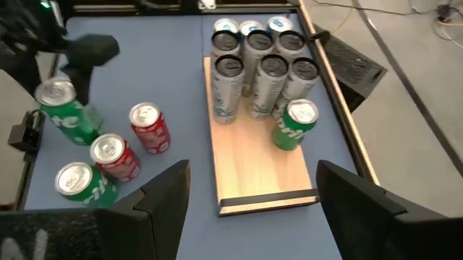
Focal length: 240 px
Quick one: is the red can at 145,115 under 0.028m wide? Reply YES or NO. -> NO
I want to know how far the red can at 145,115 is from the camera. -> About 0.439m
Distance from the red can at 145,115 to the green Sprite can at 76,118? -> About 0.110m
